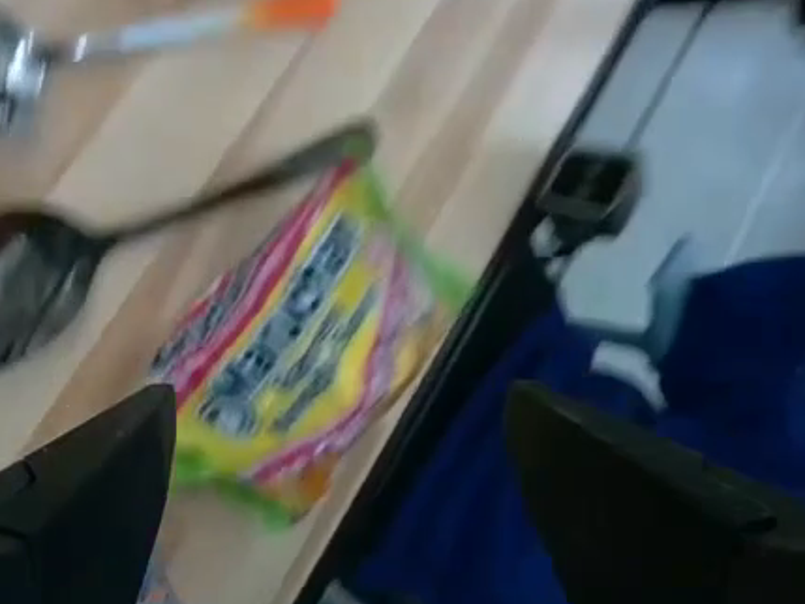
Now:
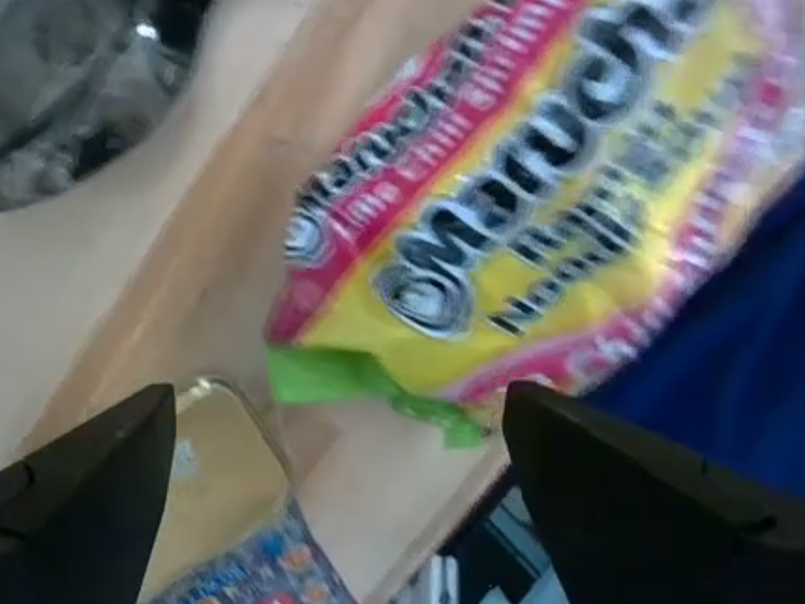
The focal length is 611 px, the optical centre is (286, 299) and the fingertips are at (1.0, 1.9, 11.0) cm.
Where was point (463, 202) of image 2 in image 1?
[244, 360]
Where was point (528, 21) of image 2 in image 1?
[269, 265]
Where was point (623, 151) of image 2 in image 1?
[318, 330]
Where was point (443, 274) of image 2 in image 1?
[239, 400]
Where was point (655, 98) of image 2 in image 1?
[335, 302]
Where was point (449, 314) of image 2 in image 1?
[245, 424]
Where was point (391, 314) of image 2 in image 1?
[212, 426]
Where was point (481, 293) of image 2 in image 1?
[262, 410]
